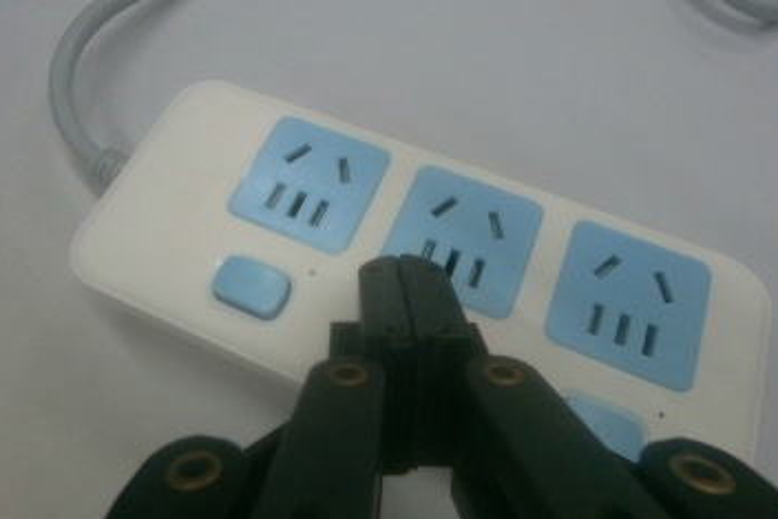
Pulling the power strip to centre it in the picture: is the leading edge its left or right side?
A) right
B) left
Answer: A)
If you swept your eyes down from the top edge of the picture, which of the blue switch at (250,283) or the power strip would you come to first?
A) the power strip
B) the blue switch
Answer: A)
Poking the blue switch so it moves away from the image's vertical centre line: left or right side?
A) right
B) left
Answer: A)
